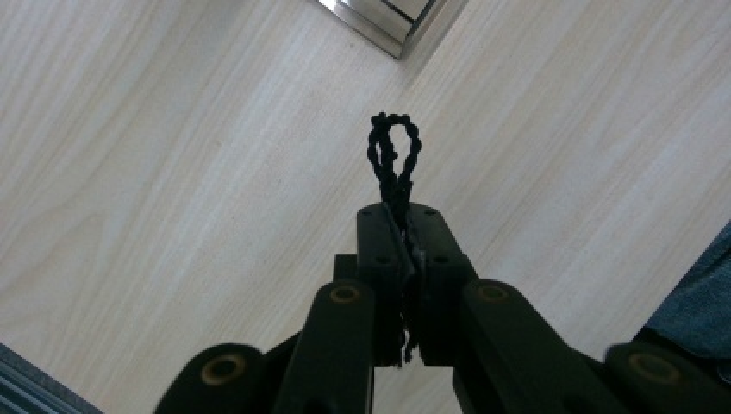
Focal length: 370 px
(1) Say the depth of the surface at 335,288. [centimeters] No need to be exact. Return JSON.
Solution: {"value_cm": 7}
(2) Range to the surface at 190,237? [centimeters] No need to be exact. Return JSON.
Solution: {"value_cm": 18}
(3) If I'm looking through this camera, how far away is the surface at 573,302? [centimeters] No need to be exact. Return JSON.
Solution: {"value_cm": 17}
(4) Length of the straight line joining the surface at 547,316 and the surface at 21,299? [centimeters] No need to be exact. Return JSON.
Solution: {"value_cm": 25}
